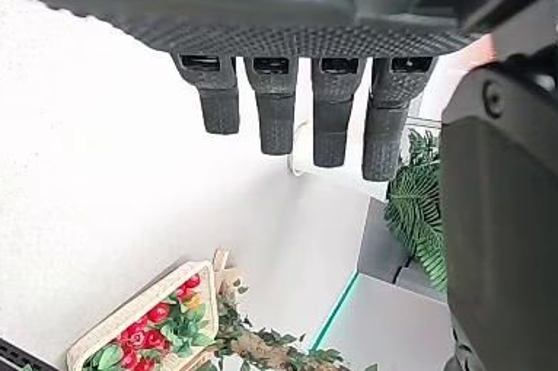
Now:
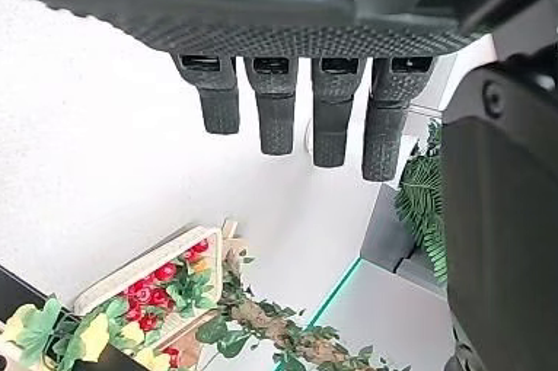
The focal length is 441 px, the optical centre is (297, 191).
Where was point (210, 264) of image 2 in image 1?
[203, 298]
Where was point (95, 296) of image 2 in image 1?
[87, 346]
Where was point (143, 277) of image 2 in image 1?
[136, 320]
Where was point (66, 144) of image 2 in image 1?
[43, 196]
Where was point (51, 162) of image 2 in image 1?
[29, 215]
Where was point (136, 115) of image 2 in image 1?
[113, 158]
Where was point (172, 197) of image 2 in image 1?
[158, 235]
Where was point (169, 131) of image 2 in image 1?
[149, 170]
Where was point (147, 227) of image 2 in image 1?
[136, 269]
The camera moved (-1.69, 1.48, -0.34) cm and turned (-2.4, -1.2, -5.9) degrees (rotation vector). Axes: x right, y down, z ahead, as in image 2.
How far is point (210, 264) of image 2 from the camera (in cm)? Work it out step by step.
In image 1: (203, 298)
Lens distortion: small
With the camera's turn undone = (203, 298) rotated by (2.4, 1.2, 5.9) degrees = (204, 269)
Shift in x = 204 - 210 = -6 px, too small to triangulate
Depth by eye ~ 146.6 cm
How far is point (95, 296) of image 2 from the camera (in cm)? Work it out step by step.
In image 1: (87, 346)
Lens distortion: small
With the camera's turn undone = (87, 346) rotated by (2.4, 1.2, 5.9) degrees = (87, 303)
Shift in x = 87 - 95 = -8 px, too small to triangulate
Depth by eye ~ 110.5 cm
